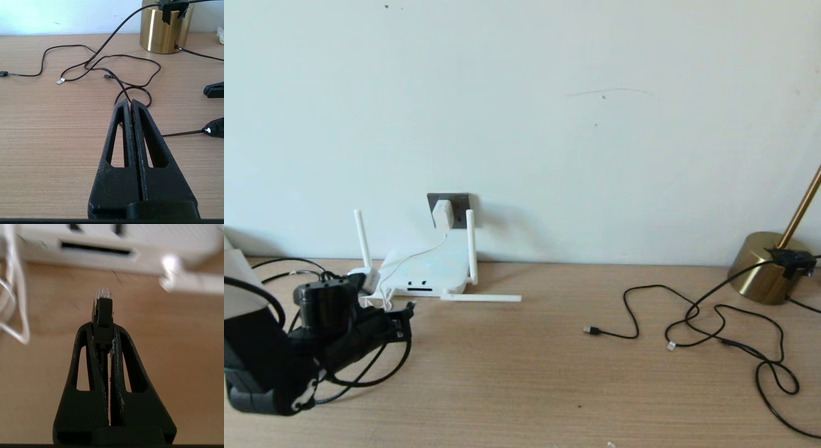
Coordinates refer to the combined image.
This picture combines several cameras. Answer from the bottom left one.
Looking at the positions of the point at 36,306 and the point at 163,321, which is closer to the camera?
the point at 36,306

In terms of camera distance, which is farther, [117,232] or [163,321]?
[163,321]

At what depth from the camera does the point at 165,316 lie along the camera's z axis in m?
0.216

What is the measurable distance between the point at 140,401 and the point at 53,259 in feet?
0.499

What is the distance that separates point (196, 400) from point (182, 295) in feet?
0.355

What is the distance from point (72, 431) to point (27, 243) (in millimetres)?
151

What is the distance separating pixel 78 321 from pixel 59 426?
0.120 metres

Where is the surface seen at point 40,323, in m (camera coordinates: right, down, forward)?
(-0.061, -0.011, 0.168)

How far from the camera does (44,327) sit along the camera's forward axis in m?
0.168

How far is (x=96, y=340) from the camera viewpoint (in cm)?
11.2

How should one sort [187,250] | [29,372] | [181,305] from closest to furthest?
[29,372] < [187,250] < [181,305]

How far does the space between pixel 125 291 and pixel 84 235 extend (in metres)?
0.069

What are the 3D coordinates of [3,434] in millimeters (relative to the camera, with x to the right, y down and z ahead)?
(-79, 72, 138)

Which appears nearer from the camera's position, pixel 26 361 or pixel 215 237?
pixel 26 361

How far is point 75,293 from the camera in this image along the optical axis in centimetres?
18.7

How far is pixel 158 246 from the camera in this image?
0.596ft

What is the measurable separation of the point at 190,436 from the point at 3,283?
211 millimetres

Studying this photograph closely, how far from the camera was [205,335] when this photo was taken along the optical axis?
227mm

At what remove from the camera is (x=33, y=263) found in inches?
7.13

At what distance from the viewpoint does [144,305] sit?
21.1cm

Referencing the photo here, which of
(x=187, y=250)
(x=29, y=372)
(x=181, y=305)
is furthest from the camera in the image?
(x=181, y=305)

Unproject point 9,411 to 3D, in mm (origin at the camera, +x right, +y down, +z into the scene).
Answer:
(-77, 57, 143)

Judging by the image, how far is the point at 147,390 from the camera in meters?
0.086
